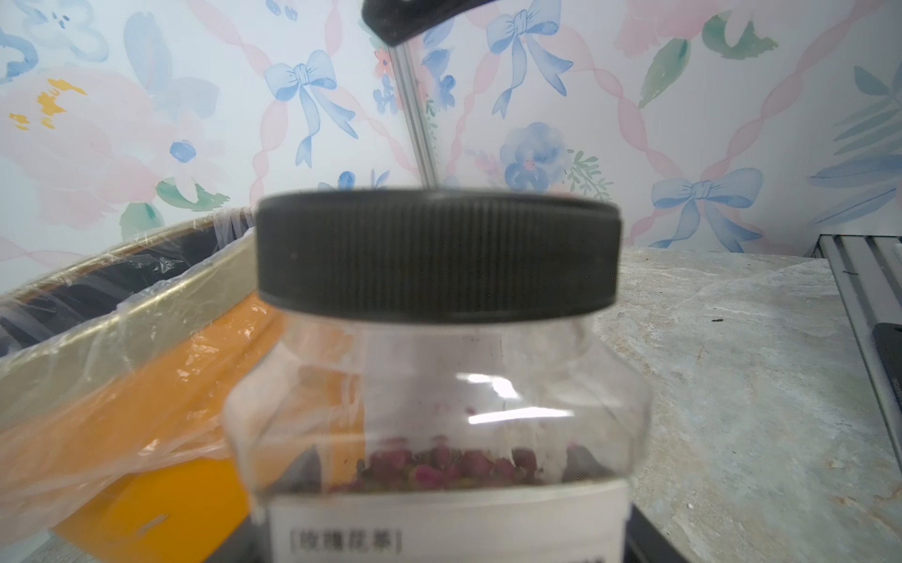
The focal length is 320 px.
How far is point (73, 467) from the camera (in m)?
0.14
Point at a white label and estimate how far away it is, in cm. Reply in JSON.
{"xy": [562, 522], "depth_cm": 5.3}
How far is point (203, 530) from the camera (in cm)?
20.3
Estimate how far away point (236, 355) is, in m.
0.18
